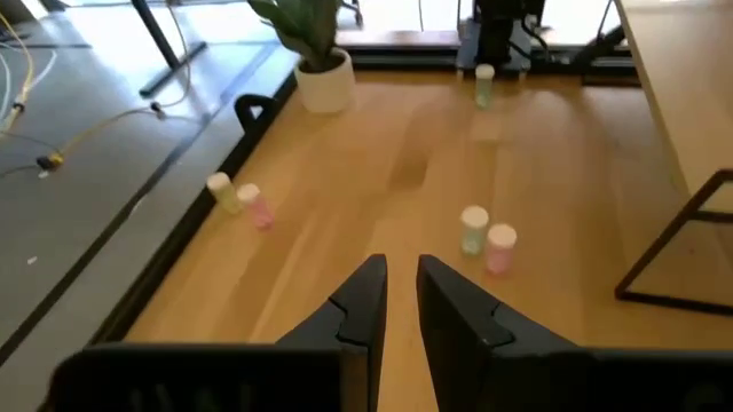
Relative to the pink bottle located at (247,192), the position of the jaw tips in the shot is lower.
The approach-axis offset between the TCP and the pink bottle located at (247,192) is 0.34 m.
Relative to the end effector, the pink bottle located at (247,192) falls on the left.
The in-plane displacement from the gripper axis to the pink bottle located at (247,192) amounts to 0.16 m to the left and 0.08 m down.
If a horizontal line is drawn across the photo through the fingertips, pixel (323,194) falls above it.
